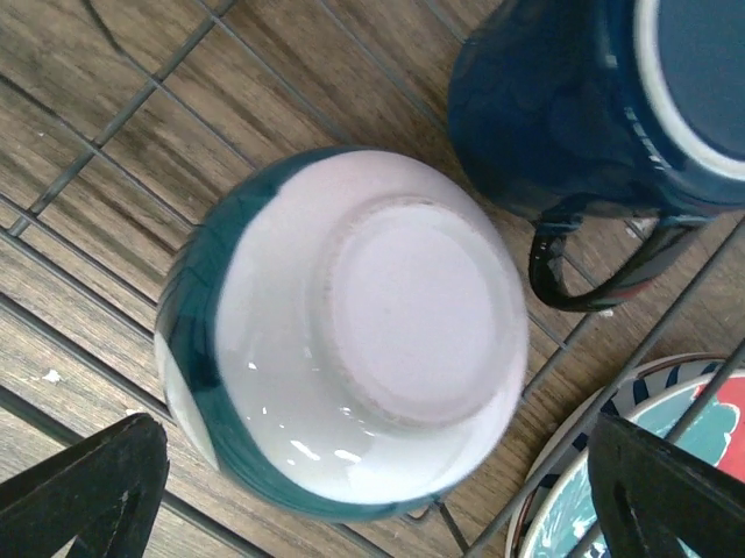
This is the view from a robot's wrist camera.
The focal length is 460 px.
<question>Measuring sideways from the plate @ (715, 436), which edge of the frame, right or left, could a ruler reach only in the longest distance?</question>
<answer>Left</answer>
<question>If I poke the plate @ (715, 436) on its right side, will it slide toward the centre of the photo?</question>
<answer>Yes</answer>
